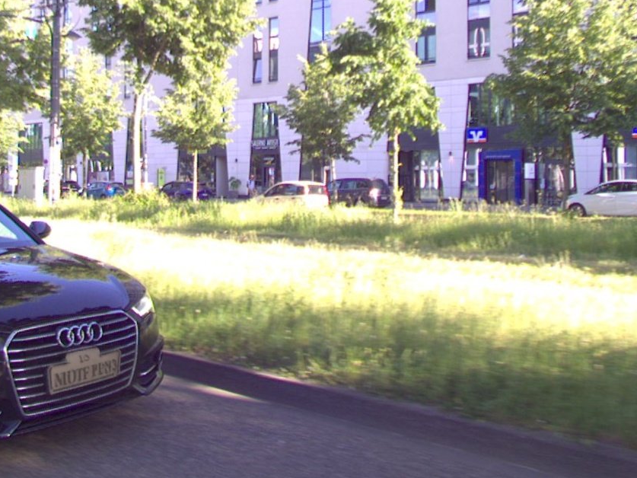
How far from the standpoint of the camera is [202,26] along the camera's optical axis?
23688 mm

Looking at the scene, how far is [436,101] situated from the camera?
1819 cm

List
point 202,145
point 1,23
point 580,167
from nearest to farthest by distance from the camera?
point 1,23, point 202,145, point 580,167

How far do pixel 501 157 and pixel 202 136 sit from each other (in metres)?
16.9

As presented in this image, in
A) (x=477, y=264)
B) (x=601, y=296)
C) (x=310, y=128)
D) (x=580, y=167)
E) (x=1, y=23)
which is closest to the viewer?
(x=601, y=296)

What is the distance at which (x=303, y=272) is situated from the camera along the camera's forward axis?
11.2 meters

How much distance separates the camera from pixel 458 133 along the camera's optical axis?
148 ft

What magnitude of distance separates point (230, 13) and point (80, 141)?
23520 millimetres

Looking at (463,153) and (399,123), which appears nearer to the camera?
(399,123)

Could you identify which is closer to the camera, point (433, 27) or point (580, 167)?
point (433, 27)

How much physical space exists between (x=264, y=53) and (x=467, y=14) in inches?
619

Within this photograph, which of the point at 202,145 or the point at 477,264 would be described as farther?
the point at 202,145

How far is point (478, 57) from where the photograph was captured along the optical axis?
44.2 meters

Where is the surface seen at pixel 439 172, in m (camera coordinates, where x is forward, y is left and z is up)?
(46.26, -7.21, 3.94)

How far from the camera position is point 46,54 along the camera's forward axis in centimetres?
3035

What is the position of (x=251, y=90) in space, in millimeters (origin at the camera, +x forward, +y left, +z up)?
(54839, 4941, 10537)

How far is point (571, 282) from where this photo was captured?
10437 mm

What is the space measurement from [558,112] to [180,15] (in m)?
15.3

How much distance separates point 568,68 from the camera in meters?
27.2

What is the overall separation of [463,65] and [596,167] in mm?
9523

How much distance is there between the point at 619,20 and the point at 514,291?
21303 millimetres

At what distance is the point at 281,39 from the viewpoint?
52834mm

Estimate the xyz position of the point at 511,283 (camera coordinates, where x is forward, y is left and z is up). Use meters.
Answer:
(9.97, -2.43, -0.53)
